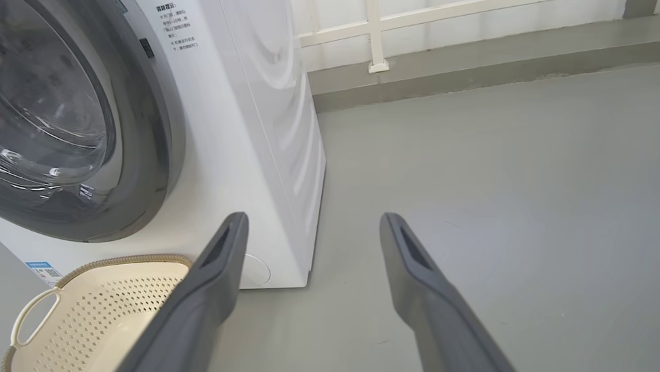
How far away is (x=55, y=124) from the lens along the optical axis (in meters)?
0.434

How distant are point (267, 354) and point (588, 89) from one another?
1.077 metres

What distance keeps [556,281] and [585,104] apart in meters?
0.614

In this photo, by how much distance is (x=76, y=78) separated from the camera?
367 millimetres

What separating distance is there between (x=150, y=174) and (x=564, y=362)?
0.570 metres

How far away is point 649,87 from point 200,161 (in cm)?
114.7

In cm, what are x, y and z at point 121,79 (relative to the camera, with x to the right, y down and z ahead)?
(-21.0, -10.7, 31.0)

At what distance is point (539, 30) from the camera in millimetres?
1156

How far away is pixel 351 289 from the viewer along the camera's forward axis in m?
0.587

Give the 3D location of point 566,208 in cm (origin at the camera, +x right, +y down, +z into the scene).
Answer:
(43.4, 4.0, 63.7)

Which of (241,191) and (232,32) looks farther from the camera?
(241,191)

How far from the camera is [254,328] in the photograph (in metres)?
0.562

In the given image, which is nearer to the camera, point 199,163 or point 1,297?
point 199,163

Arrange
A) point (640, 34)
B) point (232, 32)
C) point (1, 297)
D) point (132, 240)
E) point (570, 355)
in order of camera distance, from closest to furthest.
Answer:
1. point (232, 32)
2. point (570, 355)
3. point (132, 240)
4. point (1, 297)
5. point (640, 34)

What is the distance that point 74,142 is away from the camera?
1.452ft

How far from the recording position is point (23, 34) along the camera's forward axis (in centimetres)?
33.1

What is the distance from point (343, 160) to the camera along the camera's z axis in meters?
0.927

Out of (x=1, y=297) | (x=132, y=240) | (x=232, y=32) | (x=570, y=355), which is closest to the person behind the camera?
(x=232, y=32)

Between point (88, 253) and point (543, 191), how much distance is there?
0.878m

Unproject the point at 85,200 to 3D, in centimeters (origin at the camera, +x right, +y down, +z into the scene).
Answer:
(-35.0, 2.2, 44.3)

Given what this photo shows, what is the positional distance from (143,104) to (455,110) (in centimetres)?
90.7

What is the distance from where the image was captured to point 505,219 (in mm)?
646

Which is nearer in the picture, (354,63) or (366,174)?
(366,174)
